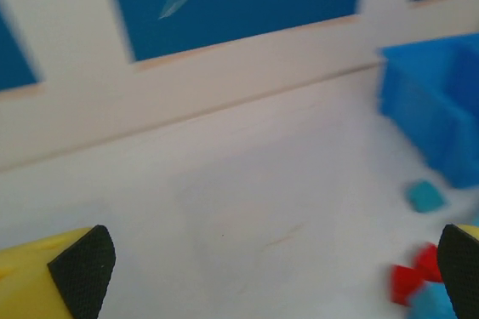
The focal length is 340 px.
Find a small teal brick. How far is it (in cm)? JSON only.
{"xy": [425, 199], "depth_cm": 41.1}
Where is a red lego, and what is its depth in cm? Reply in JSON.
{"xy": [407, 280], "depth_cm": 33.5}
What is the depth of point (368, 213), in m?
0.425
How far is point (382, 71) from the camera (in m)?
0.539
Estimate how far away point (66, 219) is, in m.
0.439
